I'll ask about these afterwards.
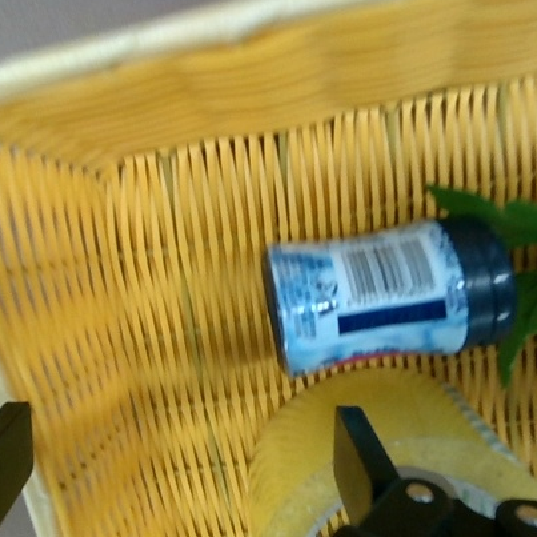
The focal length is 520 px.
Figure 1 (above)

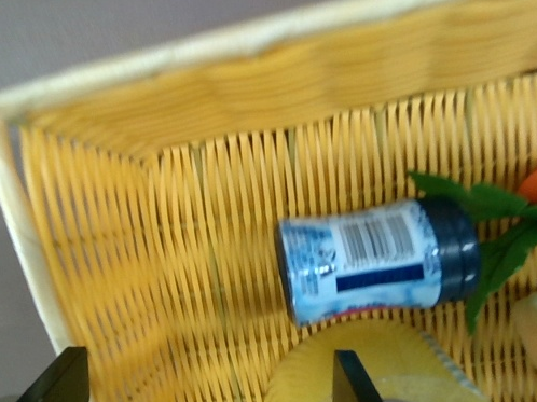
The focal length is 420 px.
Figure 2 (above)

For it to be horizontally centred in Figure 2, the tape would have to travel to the left.
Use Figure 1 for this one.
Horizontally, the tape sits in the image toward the right.
